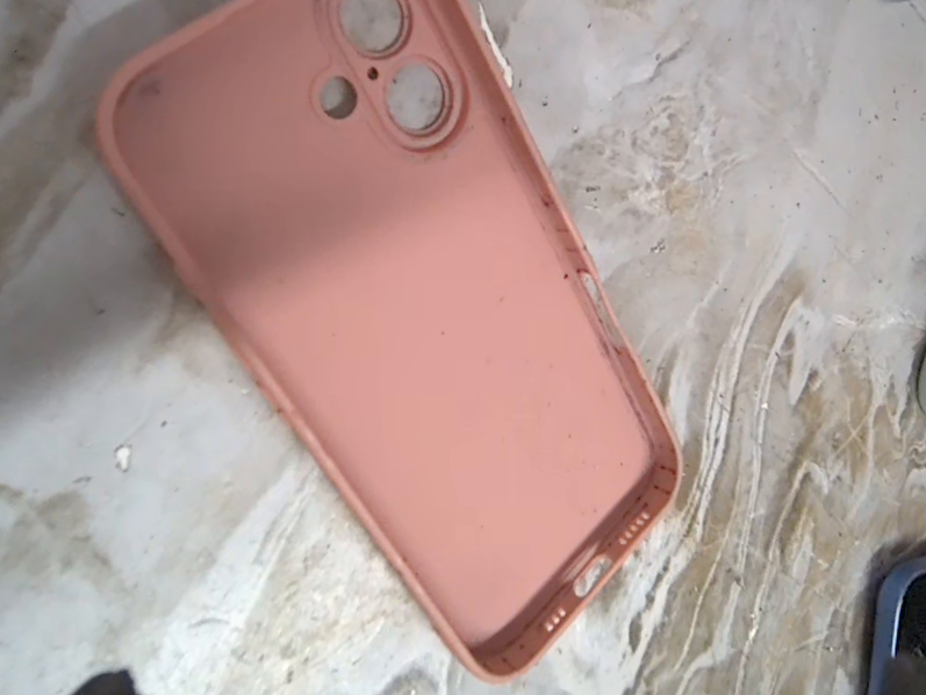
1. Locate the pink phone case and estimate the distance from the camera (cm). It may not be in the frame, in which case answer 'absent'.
x=394, y=312, 17 cm
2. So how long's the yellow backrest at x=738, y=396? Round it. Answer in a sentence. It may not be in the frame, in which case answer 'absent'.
absent
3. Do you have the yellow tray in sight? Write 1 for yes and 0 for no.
0
